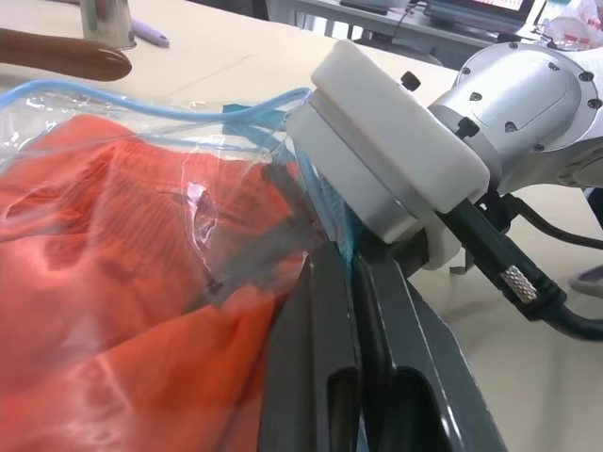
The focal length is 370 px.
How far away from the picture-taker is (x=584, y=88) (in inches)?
6.06

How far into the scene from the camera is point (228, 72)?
0.446 metres

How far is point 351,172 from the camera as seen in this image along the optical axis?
8.9 cm

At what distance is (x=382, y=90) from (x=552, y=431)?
0.623 feet

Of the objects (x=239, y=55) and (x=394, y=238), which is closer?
(x=394, y=238)

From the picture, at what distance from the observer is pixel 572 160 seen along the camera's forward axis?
0.158 metres

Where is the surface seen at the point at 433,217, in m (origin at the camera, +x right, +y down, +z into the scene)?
(0.031, -0.002, 0.088)

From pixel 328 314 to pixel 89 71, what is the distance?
0.367 metres

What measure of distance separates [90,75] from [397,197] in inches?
13.92

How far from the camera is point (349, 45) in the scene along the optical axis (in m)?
0.085

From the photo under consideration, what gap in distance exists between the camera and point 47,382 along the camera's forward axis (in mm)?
136

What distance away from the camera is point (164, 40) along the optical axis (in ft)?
1.530

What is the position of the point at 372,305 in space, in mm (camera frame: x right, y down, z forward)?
(13, 14, 68)

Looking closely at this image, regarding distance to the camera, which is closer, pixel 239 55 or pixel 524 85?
pixel 524 85

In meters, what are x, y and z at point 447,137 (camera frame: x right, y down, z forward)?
(0.031, -0.019, 0.078)

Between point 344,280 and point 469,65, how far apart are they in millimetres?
150

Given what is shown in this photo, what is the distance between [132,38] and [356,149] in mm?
482

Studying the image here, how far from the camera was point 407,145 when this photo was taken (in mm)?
81

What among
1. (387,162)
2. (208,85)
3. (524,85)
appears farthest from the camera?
(208,85)

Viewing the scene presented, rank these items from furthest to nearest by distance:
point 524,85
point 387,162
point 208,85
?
point 208,85, point 524,85, point 387,162

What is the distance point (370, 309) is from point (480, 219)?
0.042 m

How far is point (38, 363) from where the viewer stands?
0.457 feet

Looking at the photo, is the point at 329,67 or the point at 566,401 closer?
the point at 329,67
